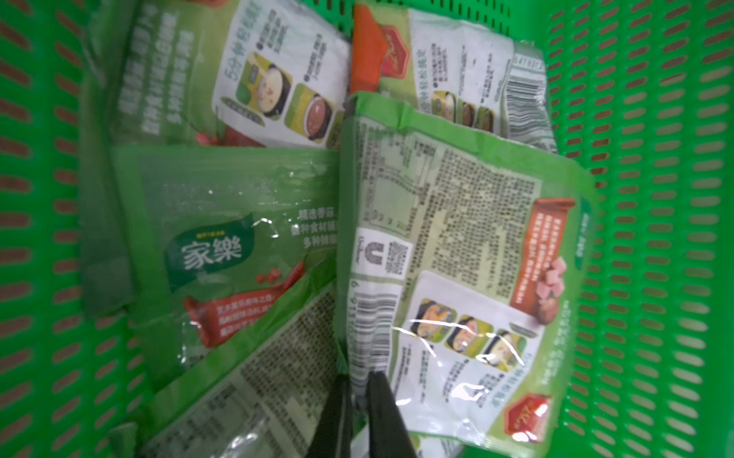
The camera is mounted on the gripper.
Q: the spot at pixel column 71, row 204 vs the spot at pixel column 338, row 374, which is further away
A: the spot at pixel column 338, row 374
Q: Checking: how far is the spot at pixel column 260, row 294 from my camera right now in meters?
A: 0.098 m
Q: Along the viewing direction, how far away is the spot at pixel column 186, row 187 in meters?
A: 0.081 m
